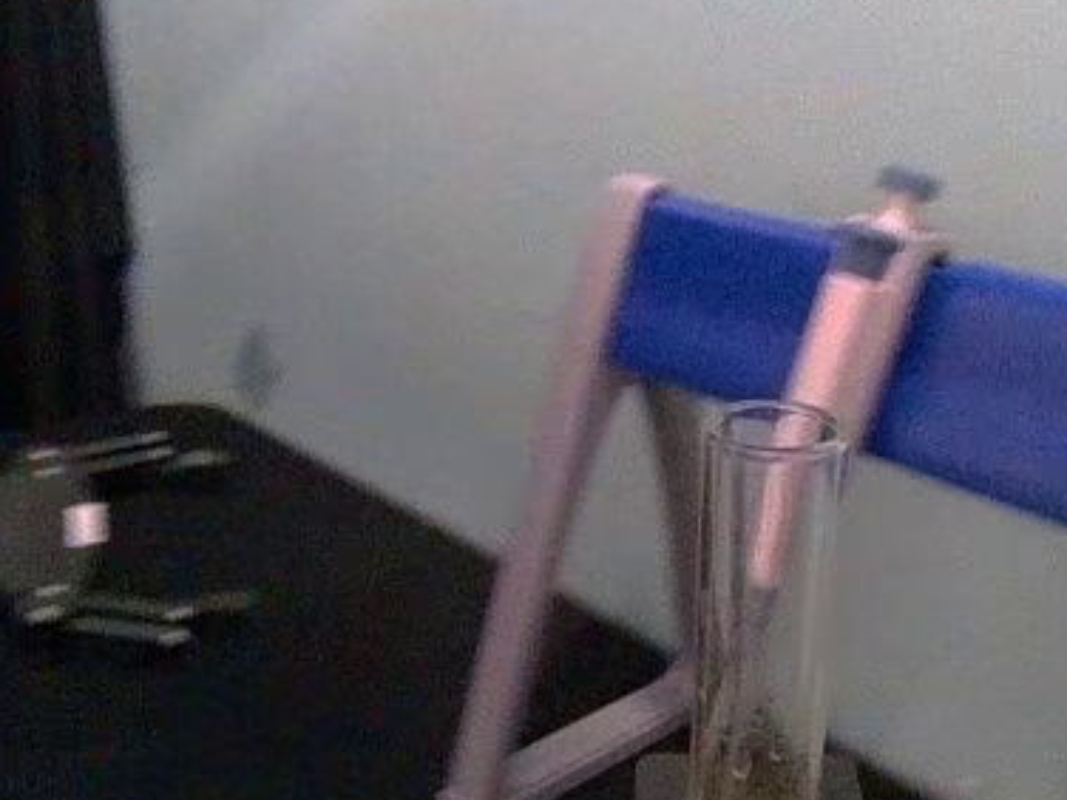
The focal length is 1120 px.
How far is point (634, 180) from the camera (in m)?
0.438
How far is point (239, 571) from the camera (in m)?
0.665
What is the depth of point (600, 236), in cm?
43.9
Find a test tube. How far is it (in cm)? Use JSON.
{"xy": [742, 696], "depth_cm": 12.7}
